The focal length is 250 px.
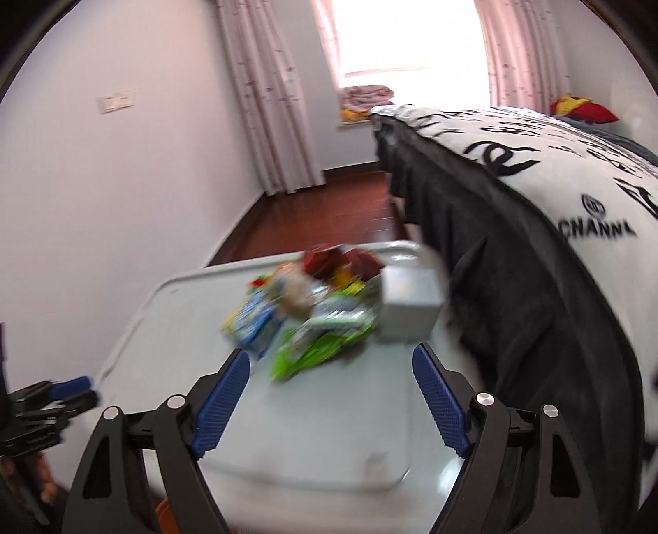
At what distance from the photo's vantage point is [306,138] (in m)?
1.644

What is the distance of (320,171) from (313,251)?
1694 millimetres

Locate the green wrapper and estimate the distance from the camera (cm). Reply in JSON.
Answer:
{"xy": [324, 345], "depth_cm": 27.8}

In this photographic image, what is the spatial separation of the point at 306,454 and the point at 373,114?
1.239m

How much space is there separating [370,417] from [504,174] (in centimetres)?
25.8

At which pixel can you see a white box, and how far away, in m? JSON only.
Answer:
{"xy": [408, 302], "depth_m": 0.244}

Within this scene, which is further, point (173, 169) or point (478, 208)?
point (173, 169)

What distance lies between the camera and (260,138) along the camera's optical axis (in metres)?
1.648

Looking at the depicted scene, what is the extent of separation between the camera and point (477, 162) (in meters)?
0.203

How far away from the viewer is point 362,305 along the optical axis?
0.924ft

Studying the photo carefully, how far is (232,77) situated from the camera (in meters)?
1.324

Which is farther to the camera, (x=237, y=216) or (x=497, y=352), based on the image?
(x=237, y=216)

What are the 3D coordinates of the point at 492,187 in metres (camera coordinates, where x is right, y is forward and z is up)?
(0.141, 0.176, 0.085)

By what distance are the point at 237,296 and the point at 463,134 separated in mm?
446

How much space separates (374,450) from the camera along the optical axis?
7.66 inches

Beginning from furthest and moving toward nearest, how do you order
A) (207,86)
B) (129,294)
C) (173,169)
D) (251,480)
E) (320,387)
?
(207,86) → (173,169) → (129,294) → (320,387) → (251,480)

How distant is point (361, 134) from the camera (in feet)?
5.705

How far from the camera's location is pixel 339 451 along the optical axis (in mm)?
201

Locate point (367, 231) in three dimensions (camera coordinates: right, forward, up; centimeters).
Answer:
(17.8, 122.1, 25.6)
